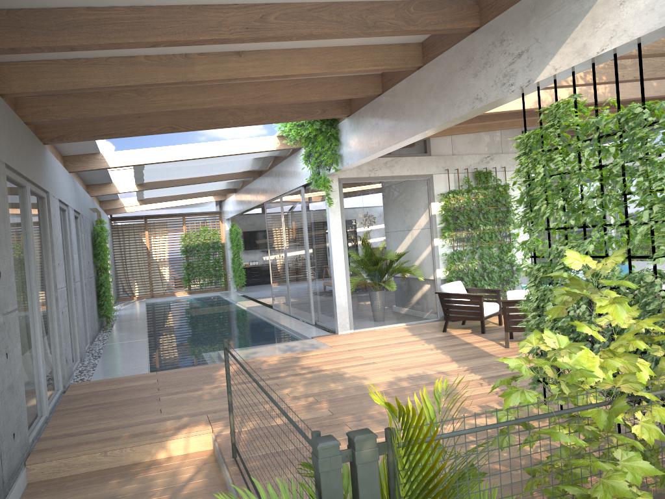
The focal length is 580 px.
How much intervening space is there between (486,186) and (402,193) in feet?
5.42

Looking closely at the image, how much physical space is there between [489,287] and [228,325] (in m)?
5.68

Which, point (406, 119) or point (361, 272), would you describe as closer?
point (406, 119)

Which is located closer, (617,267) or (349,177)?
(617,267)

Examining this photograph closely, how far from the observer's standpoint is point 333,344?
8912 mm

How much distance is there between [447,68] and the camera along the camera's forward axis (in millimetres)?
5765

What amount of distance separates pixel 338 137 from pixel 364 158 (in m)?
1.07

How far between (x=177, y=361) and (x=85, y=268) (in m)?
3.18

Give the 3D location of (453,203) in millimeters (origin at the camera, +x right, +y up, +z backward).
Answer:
(2174, 833, -10335)

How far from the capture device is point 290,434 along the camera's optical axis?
4839 millimetres

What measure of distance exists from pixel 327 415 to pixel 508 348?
130 inches

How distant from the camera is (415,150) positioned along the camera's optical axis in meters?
10.3

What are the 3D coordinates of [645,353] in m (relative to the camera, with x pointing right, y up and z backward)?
(2.06, -0.69, -3.80)

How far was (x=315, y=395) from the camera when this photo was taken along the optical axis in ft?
19.7

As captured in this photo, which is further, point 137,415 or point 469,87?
point 137,415

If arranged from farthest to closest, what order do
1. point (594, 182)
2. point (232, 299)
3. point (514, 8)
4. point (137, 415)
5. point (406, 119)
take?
point (232, 299) > point (406, 119) > point (137, 415) > point (514, 8) > point (594, 182)

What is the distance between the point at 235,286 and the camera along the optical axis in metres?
21.1

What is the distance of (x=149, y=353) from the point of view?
32.6ft

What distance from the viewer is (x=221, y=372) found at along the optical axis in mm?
7481

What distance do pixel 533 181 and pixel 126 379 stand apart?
563cm

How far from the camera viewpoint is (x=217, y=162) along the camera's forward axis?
1173cm

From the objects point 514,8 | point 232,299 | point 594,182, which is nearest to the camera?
point 594,182

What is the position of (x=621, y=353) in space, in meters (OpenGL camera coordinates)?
(1.16, -0.42, -2.32)
